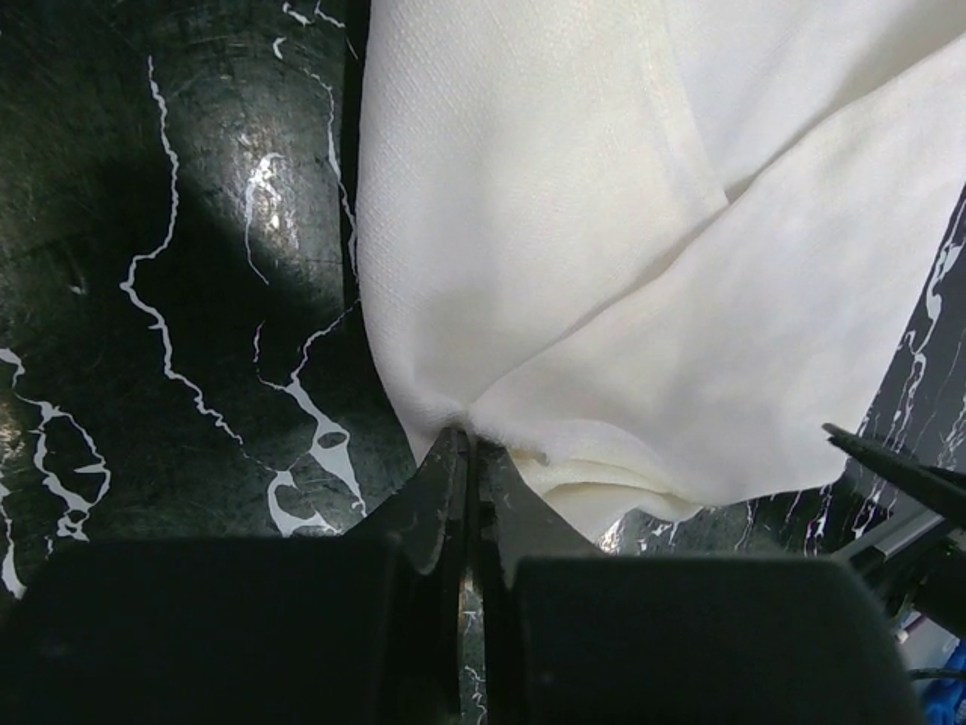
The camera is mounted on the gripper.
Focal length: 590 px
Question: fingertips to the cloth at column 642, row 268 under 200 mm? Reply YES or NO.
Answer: YES

